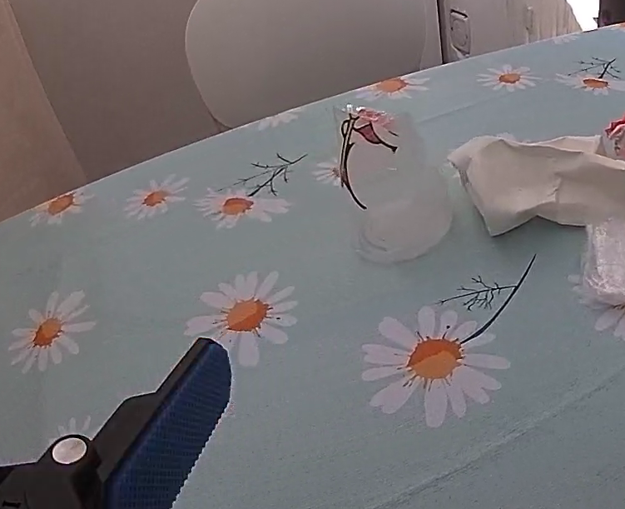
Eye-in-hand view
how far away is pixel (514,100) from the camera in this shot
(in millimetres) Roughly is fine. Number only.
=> 369
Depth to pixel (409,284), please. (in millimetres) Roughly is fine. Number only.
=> 252
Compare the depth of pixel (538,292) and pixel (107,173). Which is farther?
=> pixel (107,173)
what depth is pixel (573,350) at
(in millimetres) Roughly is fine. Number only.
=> 198
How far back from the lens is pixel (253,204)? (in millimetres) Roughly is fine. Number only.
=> 335
